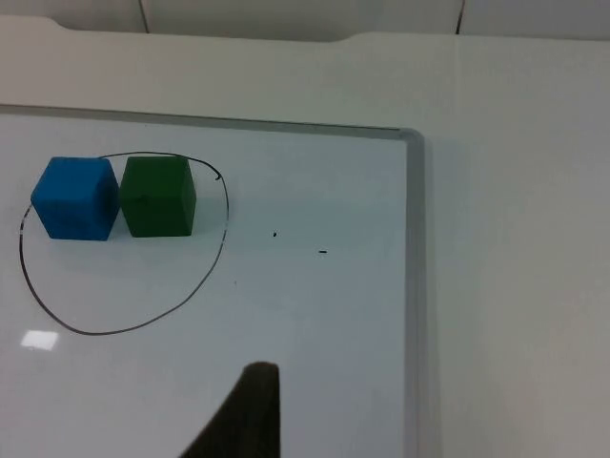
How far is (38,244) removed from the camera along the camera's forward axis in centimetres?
49.2

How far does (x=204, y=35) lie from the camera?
2.494 feet

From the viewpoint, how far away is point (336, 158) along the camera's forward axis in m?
0.555

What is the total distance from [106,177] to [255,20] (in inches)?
14.05

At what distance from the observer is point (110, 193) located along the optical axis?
48.6cm

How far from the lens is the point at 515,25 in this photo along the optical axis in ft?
2.283

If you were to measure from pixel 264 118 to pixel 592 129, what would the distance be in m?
0.326

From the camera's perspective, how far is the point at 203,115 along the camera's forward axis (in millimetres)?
606

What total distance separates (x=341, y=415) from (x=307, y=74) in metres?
0.404

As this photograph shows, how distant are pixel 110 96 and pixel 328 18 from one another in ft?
0.924

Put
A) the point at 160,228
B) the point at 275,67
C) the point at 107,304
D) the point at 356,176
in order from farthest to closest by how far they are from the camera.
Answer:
the point at 275,67 > the point at 356,176 > the point at 160,228 > the point at 107,304

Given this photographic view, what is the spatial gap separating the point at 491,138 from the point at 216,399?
1.198ft

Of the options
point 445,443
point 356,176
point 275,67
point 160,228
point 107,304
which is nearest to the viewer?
point 445,443

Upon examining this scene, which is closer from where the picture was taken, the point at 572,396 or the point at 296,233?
the point at 572,396

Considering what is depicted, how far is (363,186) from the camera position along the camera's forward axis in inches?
20.83

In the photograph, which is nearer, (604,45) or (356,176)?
(356,176)

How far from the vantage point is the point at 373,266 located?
46.8 centimetres

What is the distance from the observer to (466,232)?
49.3 centimetres

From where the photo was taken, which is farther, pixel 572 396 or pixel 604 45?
pixel 604 45

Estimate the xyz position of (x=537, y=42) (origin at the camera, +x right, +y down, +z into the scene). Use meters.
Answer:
(0.271, -0.237, 0.683)

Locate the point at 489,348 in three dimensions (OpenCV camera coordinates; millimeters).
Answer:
(133, 74, 419)

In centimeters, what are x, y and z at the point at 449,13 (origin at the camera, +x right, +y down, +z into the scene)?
(17.3, -27.6, 69.8)

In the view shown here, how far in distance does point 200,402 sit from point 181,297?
9.1cm
